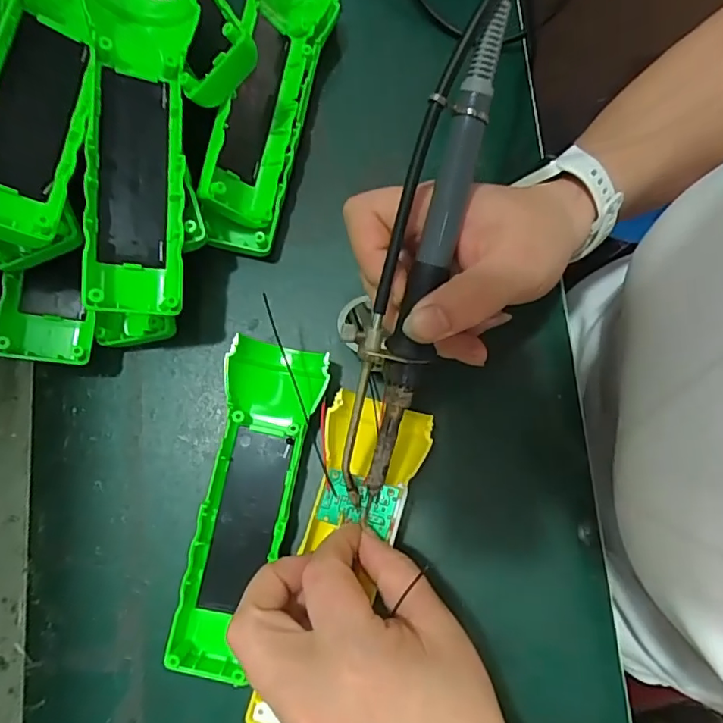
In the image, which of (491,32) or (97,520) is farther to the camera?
(97,520)

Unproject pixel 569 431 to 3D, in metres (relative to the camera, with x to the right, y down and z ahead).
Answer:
(0.114, 0.038, 0.290)

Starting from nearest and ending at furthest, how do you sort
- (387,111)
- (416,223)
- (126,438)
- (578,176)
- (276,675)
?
(276,675)
(416,223)
(578,176)
(126,438)
(387,111)

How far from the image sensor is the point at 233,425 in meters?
0.27

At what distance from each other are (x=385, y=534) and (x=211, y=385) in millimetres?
123

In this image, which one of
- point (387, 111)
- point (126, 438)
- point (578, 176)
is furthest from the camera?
point (387, 111)

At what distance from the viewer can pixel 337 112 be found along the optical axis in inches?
13.18

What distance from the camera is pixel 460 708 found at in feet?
0.60

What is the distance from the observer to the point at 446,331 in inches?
8.40

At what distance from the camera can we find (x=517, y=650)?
0.27 metres

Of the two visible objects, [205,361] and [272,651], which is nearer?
[272,651]

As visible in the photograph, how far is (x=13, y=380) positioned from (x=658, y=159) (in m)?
0.38

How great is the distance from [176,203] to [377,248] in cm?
10.9

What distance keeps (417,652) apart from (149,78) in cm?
28.6

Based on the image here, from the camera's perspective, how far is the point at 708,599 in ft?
0.65

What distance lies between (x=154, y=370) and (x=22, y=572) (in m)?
0.12

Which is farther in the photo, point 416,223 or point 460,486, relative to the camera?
point 460,486

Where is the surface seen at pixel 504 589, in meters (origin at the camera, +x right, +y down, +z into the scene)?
(0.073, 0.117, 0.271)

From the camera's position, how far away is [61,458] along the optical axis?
286 millimetres

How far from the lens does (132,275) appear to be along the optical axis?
0.26 m

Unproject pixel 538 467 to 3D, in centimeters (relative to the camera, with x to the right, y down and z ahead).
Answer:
(9.5, 5.7, 28.5)

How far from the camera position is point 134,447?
0.940 ft

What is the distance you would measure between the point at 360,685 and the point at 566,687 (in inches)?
5.83
